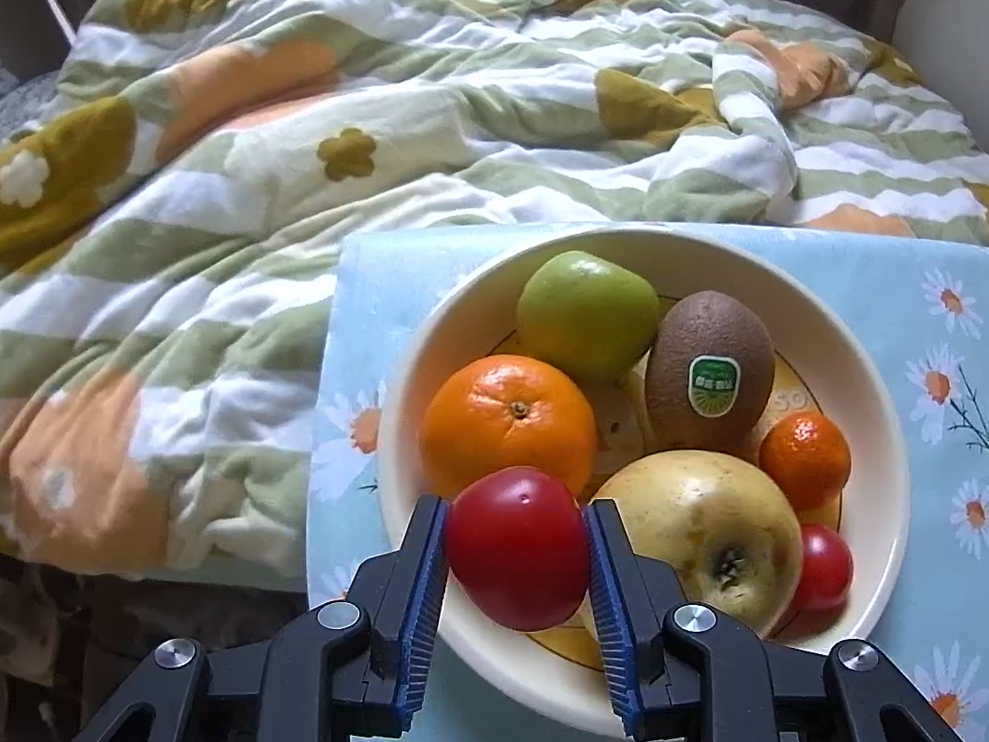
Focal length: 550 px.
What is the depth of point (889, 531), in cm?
16.5
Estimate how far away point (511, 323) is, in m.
0.222
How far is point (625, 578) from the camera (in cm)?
8.9
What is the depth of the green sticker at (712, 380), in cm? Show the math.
True size ≈ 2.1 cm
Edges: (708, 417), (716, 356)
Size in the image = sqrt((716 - 708)^2 + (417 - 356)^2) = 62 px
Depth = focal length * true size / size in the image = 550 * 2.1 / 62 = 18.6 cm
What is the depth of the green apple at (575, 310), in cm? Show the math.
True size ≈ 4.9 cm
Edges: (526, 284), (646, 350)
Size in the image = sqrt((646 - 526)^2 + (350 - 284)^2) = 137 px
Depth = focal length * true size / size in the image = 550 * 4.9 / 137 = 19.7 cm
